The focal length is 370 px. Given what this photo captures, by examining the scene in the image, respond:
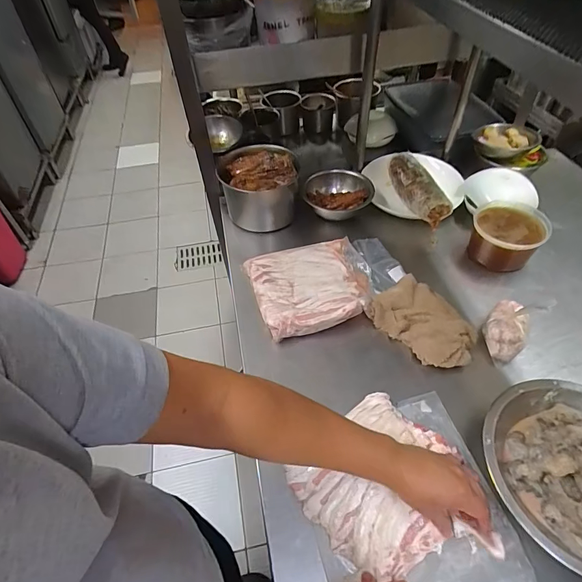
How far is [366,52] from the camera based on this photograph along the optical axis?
80.8cm

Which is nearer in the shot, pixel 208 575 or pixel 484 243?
pixel 208 575

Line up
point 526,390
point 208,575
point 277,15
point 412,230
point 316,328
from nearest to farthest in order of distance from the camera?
point 208,575
point 526,390
point 316,328
point 412,230
point 277,15

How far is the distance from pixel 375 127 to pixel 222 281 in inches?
46.56

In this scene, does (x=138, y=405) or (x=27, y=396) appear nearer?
(x=27, y=396)

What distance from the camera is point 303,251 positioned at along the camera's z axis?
84.2cm

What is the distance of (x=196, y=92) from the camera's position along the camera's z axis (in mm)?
897

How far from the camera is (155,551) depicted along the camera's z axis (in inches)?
11.83

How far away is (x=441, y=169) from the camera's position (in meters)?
0.98

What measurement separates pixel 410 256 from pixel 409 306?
270mm

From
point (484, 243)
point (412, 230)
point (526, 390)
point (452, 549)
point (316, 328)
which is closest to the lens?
point (452, 549)

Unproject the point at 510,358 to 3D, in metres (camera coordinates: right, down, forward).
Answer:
(0.389, 0.119, 0.662)

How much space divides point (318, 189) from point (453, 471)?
701 millimetres

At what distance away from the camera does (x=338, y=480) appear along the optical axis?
1.715 feet

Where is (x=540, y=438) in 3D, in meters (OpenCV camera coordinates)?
(0.358, 0.212, 0.537)

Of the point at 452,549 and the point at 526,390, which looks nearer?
the point at 452,549

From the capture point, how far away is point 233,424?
36.9cm

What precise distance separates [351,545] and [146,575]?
308mm

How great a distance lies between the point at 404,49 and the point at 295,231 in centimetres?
47.2

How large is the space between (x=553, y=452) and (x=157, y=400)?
20.74 inches

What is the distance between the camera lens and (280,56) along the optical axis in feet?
2.36

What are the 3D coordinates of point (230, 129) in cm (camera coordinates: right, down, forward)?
(-17.1, -45.4, 105.3)

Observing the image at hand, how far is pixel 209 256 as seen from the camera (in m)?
2.22
